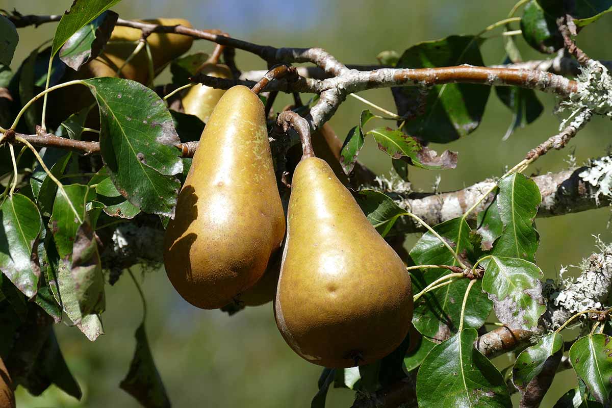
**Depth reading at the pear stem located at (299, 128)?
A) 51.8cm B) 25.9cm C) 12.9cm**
A

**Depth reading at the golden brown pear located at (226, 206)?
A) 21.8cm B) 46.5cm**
B

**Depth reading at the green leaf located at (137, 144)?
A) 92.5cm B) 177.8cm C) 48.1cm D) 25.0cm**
C

